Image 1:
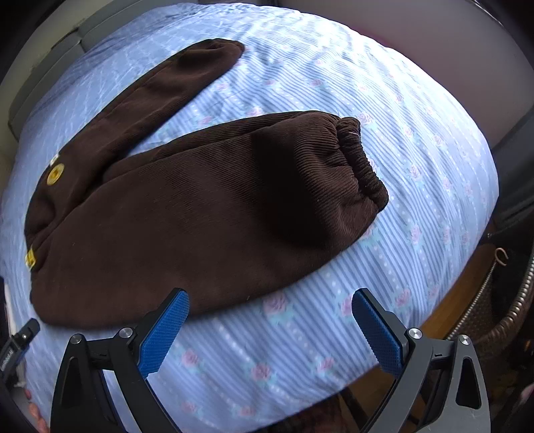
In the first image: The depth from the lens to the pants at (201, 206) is 17.9 cm.
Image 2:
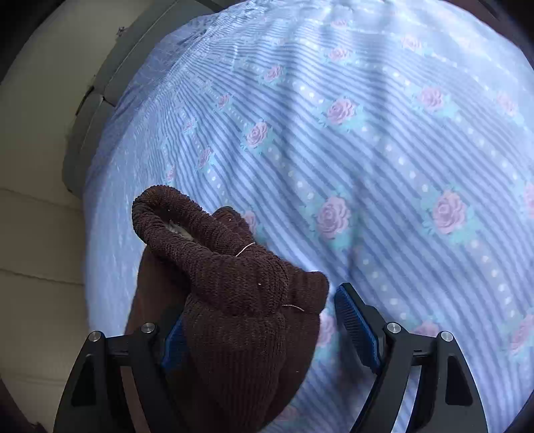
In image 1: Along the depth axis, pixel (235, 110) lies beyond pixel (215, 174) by 3.6 cm.
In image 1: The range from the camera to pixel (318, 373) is 16.2 cm.
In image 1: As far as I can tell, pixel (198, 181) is 18.4 cm from the camera.
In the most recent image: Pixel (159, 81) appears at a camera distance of 49.9 cm.
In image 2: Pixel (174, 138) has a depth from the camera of 23.7 cm.
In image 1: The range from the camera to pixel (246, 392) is 15.5 cm.
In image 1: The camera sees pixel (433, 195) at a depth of 18.3 cm.
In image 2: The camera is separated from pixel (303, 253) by 10.9 cm.
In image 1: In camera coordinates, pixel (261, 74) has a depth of 24.1 cm.
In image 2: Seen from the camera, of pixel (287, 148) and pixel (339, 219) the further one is pixel (287, 148).
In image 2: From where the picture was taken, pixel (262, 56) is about 16.7 cm away.
